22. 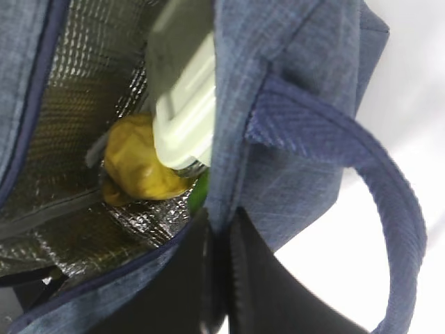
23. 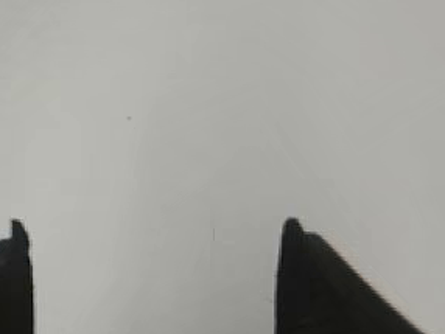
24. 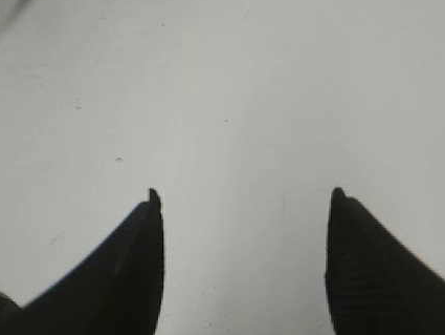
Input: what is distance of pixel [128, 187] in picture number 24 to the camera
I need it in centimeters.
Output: 37.2 centimetres.
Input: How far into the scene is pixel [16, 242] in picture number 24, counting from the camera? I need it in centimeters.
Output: 35.2 centimetres.
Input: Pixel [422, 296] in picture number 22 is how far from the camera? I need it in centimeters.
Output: 22.0 centimetres.
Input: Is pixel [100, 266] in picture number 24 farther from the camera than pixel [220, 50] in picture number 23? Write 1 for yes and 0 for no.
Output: 0
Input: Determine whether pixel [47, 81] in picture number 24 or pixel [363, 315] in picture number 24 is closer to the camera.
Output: Pixel [363, 315] in picture number 24.
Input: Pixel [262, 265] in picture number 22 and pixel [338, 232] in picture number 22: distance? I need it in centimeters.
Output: 18.4 centimetres.
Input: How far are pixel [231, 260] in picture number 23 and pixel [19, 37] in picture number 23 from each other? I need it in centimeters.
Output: 17.3 centimetres.
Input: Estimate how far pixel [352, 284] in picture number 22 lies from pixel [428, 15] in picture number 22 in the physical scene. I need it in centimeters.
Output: 18.5 centimetres.
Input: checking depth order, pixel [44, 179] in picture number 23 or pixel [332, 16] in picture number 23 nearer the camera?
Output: Pixel [44, 179] in picture number 23.
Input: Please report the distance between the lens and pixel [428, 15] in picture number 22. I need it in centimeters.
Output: 21.4 centimetres.
